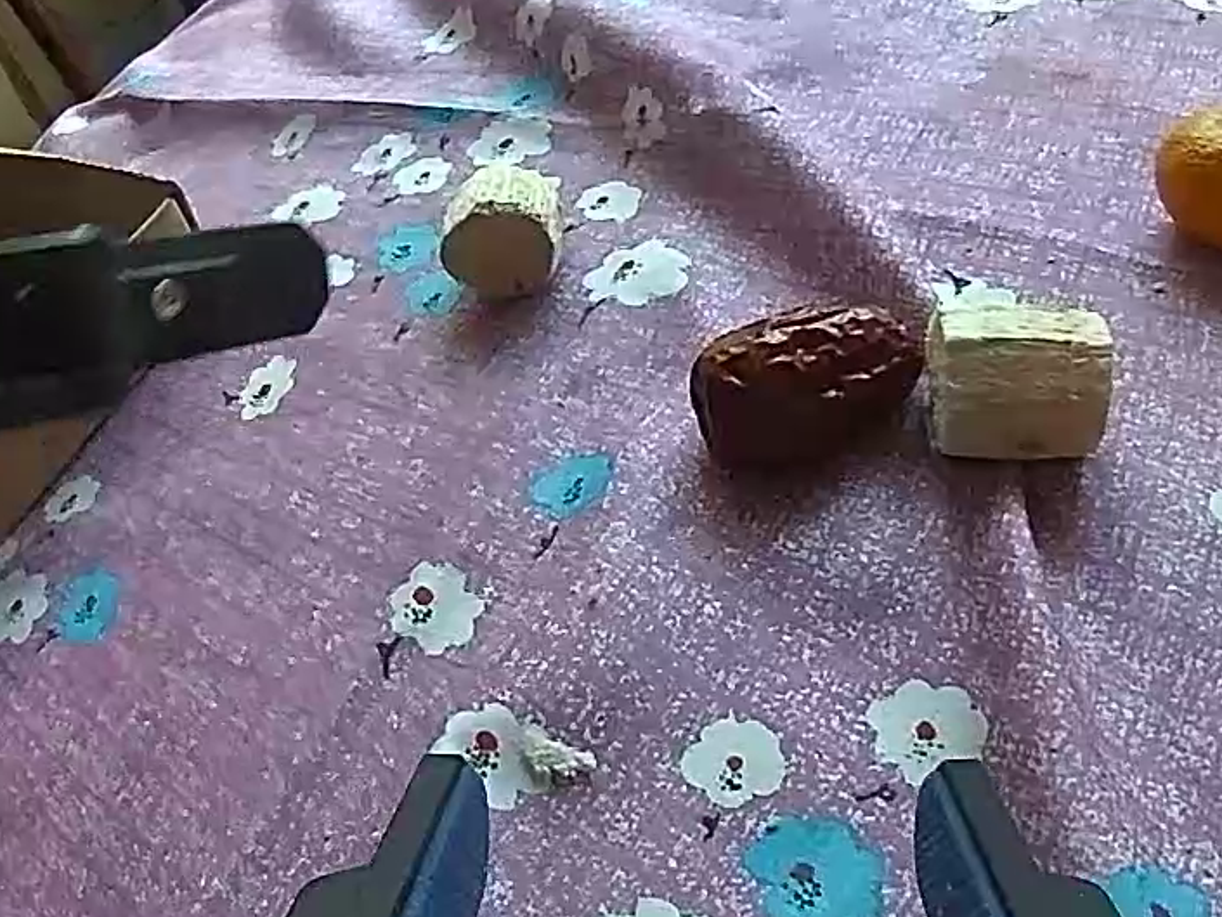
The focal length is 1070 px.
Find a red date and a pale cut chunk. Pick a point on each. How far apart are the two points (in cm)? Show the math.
Red date: pixel (808, 385), depth ≈ 19.6 cm
Pale cut chunk: pixel (1020, 380), depth ≈ 18.0 cm
Offset in the image plane ≈ 3.6 cm
Depth offset = 19.6 − 18.0 = 1.6 cm
Straight-line distance = √(offset in the image plane² + depth offset²) = √(3.6² + 1.6²) = 3.9 cm
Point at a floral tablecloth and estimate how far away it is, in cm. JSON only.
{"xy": [1059, 697], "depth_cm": 16.0}
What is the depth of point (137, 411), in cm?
27.6
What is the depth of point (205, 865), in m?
0.18
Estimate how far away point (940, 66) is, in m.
0.28
